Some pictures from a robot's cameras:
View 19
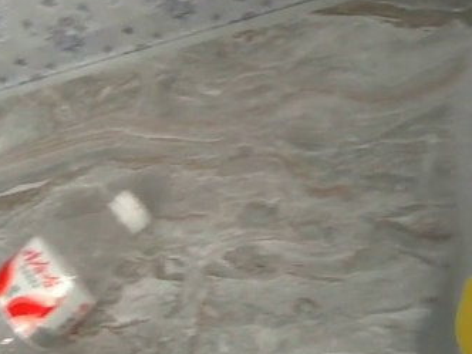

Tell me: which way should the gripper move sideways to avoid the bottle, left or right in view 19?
Right
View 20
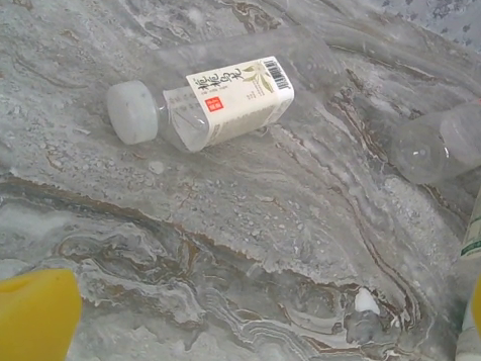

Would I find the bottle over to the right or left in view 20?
Right
